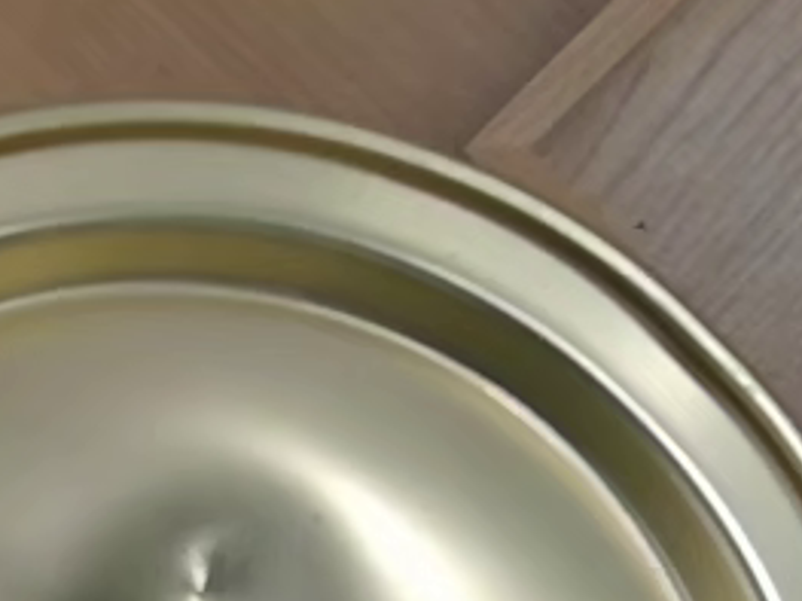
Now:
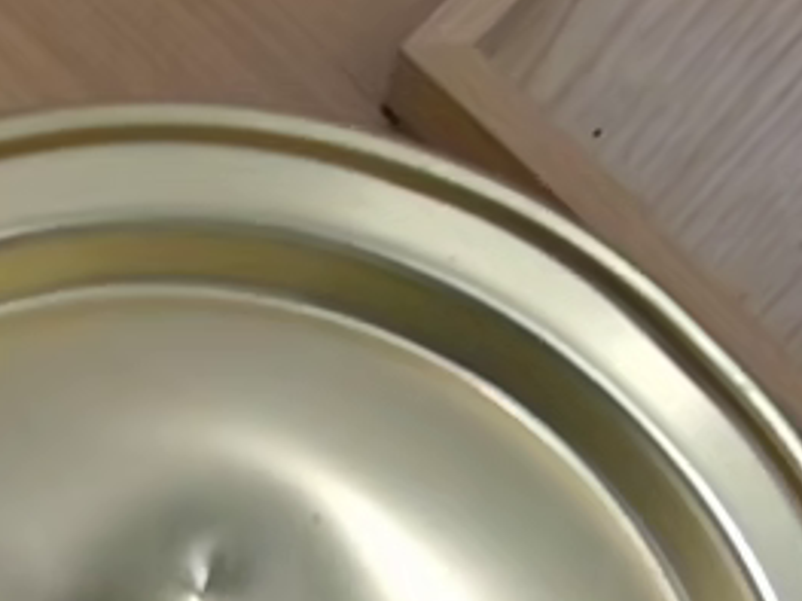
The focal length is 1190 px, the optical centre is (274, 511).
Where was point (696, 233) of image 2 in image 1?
[733, 319]
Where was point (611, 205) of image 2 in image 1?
hidden
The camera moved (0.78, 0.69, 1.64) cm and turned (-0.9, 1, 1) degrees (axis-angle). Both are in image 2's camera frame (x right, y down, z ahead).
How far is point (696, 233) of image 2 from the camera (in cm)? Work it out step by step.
Match in image 1: (733, 319)
Lens distortion: small
With the camera's turn undone = (733, 319) rotated by (0.9, -1, -1) degrees = (707, 293)
Parallax in y = 293 − 233 = 60 px
Pixels from centre = 293 − 511 = -218 px
Depth = (focal length × move down − pixels from centre × move ahead) / parallax = (1190 × 0.69 − (-218) × 1.64) / 60 = (821.1 − (-357.52)) / 60 = 1178.62 / 60 = 19.6 cm
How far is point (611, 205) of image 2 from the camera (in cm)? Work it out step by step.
Match in image 1: hidden, so can't triangulate
Depth ≈ 18.0 cm
